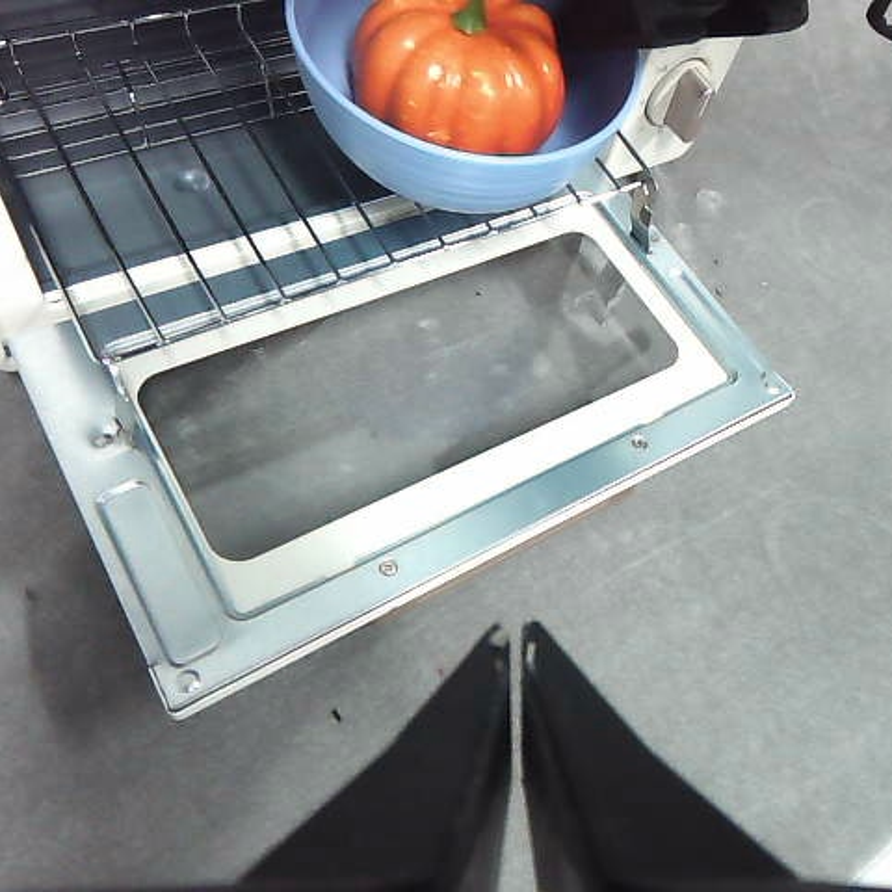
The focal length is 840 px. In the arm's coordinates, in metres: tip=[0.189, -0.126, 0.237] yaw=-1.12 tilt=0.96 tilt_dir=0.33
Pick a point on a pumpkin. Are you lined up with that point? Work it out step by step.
Pumpkin: pixel (459, 73)
Spot straight below the gripper: (420, 868)
Error right in the picture ≈ -0.012 m, ignoring height (the point only appears right of the landing spot because of the viewpoint)
Error up in the picture ≈ 0.232 m
Picture right, in the arm's axes = (cos(yaw), sin(yaw)) = (cos(-1.12), sin(-1.12)) = (0.436, -0.900)
Picture up, in the arm's axes = (-sin(yaw), cos(yaw)) = (0.900, 0.436)
Move = error right · picture right + error up · picture up = -0.012 · (0.436, -0.900) + 0.232 · (0.900, 0.436) = (0.204, 0.112) m
Target = tip + move = (0.189, -0.126) + (0.204, 0.112) = (0.393, -0.014) m
Distance to move = √(0.204² + 0.112²) = 0.233 m
Lined up (within 0.02 m)? 0.233 ≥ 0.02, so no
